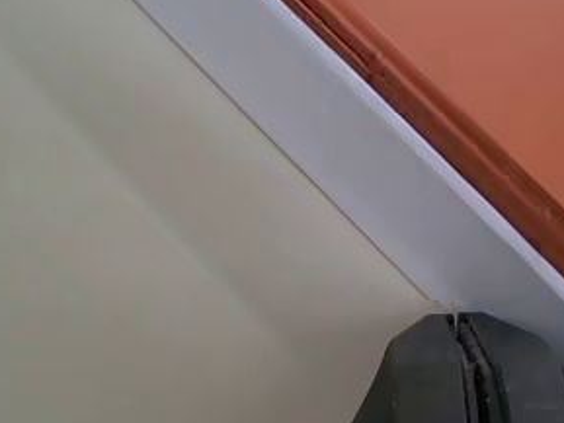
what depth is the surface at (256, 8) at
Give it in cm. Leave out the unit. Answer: 10.1
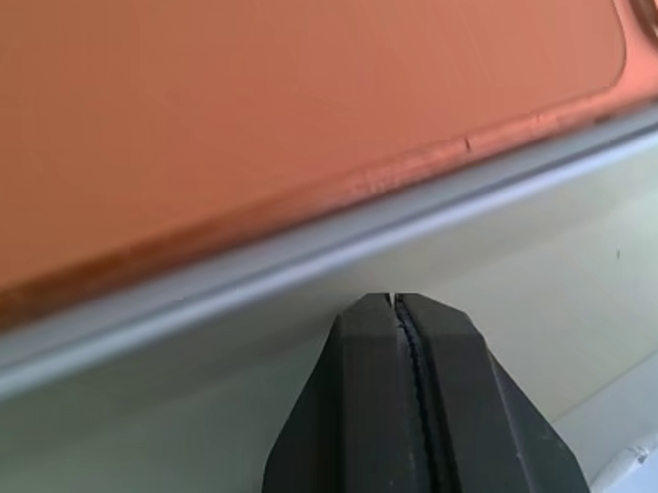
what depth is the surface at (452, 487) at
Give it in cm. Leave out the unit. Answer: 5.9
